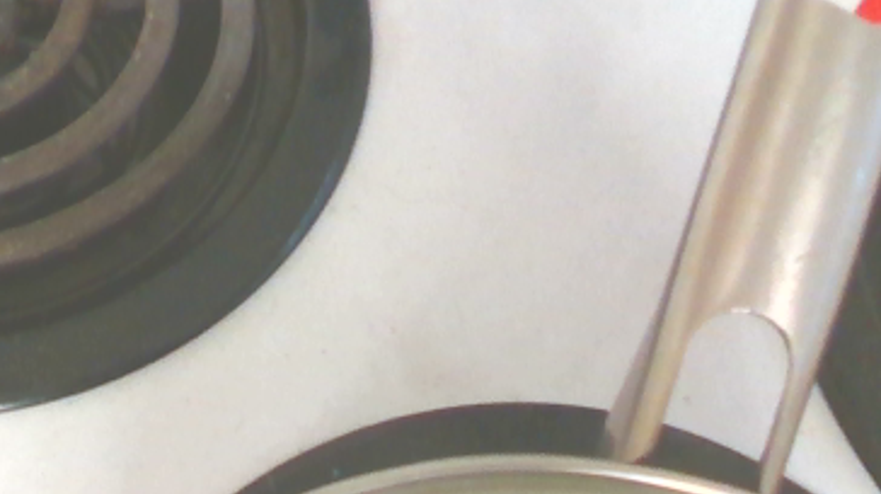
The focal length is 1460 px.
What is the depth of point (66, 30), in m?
0.324
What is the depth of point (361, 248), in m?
0.318
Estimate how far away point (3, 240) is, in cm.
30.2
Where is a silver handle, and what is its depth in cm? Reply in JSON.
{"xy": [824, 76], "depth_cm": 22.1}
